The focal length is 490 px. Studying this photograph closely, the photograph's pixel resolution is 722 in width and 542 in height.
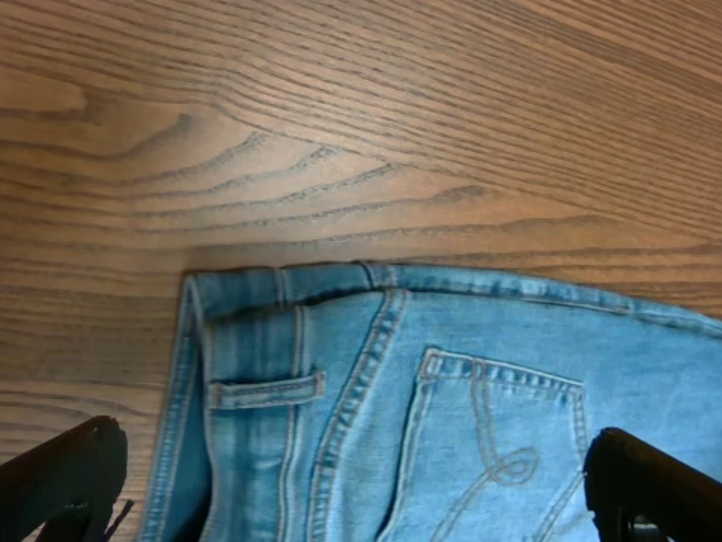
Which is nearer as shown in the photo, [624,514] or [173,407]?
[624,514]

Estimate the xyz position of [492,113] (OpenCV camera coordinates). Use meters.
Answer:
(0.067, -0.081, 0.251)

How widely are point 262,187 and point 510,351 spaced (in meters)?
0.156

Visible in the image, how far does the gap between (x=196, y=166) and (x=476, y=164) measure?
13.8 centimetres

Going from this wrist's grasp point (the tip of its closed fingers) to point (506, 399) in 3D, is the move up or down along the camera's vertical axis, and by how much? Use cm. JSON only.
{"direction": "down", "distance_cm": 3.6}

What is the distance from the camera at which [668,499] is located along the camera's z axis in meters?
0.072

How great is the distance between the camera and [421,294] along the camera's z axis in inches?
9.74

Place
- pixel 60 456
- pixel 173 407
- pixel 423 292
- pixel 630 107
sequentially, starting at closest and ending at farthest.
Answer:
pixel 60 456 < pixel 173 407 < pixel 423 292 < pixel 630 107

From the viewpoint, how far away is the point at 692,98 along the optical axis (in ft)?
0.952

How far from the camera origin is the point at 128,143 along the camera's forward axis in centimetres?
20.1

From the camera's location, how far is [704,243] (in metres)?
0.315

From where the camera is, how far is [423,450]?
25.4 cm

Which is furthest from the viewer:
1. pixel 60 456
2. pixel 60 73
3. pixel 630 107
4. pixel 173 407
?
pixel 630 107

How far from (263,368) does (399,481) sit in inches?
3.75

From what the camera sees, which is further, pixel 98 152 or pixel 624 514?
pixel 98 152

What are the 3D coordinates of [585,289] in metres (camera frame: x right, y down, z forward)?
(0.133, 0.011, 0.288)

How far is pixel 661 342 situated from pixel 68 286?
0.334 metres

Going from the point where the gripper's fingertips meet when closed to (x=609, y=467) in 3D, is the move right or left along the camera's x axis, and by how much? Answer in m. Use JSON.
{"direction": "right", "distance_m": 0.046}

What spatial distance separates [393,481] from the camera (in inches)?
9.88

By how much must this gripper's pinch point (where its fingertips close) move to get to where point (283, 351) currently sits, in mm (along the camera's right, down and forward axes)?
(-35, 3, 130)

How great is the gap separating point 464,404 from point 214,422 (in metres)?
0.127

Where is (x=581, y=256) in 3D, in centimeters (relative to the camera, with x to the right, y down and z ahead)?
(12.9, -0.8, 28.5)

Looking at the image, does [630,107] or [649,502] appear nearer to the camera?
[649,502]

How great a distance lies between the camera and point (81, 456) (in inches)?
3.18

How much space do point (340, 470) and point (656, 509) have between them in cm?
18.2

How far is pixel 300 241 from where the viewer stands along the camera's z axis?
231 mm

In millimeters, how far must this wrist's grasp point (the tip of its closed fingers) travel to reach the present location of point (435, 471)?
185
